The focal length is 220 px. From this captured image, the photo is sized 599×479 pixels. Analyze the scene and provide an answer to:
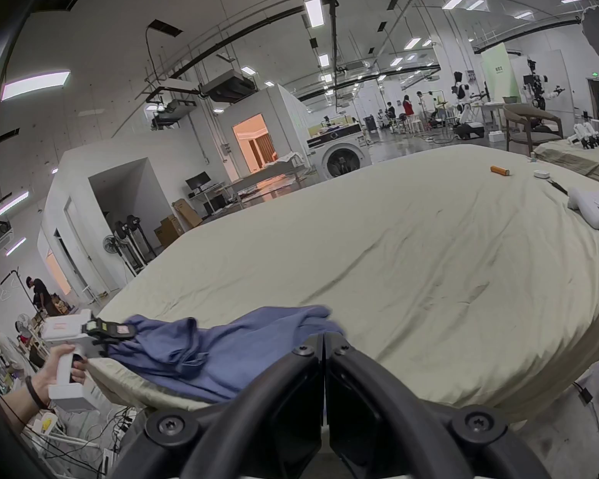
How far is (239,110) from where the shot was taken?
6.406m

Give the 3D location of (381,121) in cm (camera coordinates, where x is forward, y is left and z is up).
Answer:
(702.9, -296.4, 445.8)

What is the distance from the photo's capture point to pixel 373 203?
628 millimetres

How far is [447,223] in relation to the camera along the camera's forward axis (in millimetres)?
377

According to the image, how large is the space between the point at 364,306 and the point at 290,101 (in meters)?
8.111

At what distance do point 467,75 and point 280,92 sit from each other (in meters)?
5.968

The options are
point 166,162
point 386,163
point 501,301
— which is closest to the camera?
point 501,301

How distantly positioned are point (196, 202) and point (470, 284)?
22.730 feet

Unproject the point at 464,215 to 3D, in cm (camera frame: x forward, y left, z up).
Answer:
(37.6, -35.1, 5.4)

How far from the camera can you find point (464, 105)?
3.174 meters

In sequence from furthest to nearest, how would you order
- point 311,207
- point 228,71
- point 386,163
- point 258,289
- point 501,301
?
point 228,71, point 386,163, point 311,207, point 258,289, point 501,301

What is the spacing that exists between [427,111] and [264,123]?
598.5 centimetres

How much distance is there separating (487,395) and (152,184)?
6.649 metres

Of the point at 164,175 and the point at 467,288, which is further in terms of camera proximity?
the point at 164,175

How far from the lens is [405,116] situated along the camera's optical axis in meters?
6.478

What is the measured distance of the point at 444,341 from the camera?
0.632 ft

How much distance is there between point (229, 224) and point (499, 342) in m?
1.161

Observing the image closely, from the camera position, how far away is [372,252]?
0.412m

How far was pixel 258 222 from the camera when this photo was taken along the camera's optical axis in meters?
0.931

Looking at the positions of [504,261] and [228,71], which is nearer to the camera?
[504,261]

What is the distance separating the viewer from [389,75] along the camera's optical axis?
245.20 inches

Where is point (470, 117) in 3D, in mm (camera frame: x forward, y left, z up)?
(3279, -3662, 2744)

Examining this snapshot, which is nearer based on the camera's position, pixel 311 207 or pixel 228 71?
pixel 311 207
